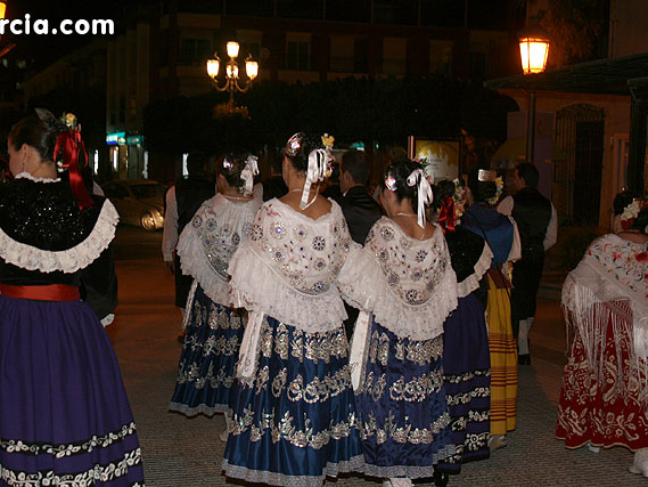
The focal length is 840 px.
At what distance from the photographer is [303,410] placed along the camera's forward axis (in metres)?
4.62

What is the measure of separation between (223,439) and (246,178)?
6.35ft

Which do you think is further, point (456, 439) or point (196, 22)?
point (196, 22)

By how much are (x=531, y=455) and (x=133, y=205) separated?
66.0 feet

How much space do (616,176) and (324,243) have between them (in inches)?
671

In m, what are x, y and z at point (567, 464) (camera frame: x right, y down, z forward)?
(1.71, 1.55, 5.93)

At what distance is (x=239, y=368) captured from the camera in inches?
186

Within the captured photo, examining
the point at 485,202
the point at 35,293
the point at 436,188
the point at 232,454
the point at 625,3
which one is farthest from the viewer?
the point at 625,3

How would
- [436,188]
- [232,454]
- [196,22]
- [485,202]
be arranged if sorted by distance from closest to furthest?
1. [232,454]
2. [436,188]
3. [485,202]
4. [196,22]

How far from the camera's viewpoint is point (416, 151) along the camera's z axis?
15299mm

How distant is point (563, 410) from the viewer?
619 centimetres

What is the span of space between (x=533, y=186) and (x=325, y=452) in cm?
495

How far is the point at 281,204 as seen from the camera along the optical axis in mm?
4657

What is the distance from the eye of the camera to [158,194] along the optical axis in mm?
25039

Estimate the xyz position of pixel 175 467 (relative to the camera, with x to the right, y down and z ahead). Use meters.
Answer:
(-0.99, 1.49, 5.61)

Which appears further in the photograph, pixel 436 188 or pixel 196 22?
pixel 196 22

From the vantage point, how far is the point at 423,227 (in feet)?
16.5

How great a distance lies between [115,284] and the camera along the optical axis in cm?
431

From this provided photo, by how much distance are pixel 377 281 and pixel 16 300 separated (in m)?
2.01

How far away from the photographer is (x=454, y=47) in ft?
157

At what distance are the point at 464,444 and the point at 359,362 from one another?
1107mm

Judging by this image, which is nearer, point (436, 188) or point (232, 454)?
point (232, 454)

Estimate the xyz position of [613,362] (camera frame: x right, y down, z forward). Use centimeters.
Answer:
(203, 83, 594)
